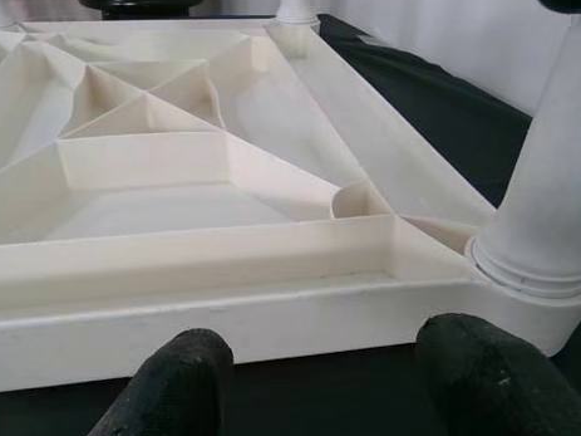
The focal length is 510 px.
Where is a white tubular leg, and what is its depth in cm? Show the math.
Location: (296, 10)
Edge pixels: (280, 6), (314, 6)
Apparent size = 314 - 280 = 34 px
Real size ≈ 3.6 cm
Distance from the camera = focal length × real size / apparent size = 510 × 3.6 / 34 = 54.0 cm
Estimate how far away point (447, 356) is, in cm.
8.6
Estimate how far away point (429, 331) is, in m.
0.095
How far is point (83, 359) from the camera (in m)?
0.177
